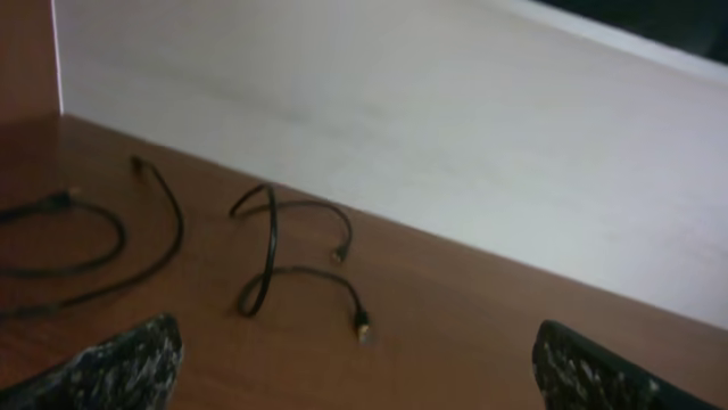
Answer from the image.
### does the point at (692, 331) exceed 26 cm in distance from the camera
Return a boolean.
true

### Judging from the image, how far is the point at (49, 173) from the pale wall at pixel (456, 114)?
about 56.2 cm

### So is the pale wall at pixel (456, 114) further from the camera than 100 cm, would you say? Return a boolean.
false

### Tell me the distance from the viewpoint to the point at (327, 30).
about 54.6 cm

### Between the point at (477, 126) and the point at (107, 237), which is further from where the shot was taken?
the point at (477, 126)

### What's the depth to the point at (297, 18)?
about 54.3 cm

